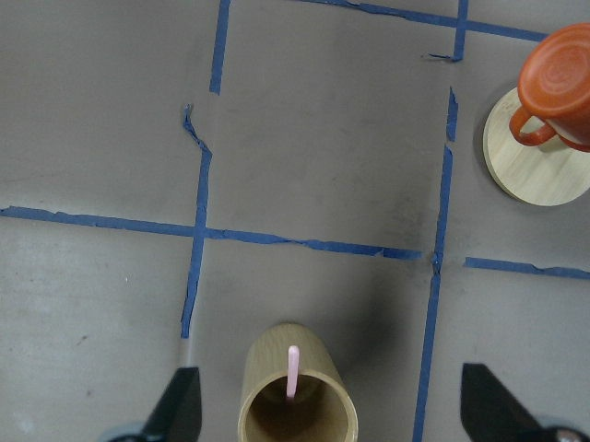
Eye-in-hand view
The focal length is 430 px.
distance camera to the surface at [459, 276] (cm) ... 43.1
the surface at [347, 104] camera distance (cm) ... 42.1
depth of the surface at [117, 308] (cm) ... 40.2
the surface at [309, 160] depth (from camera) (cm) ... 41.8
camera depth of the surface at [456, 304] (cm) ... 43.1
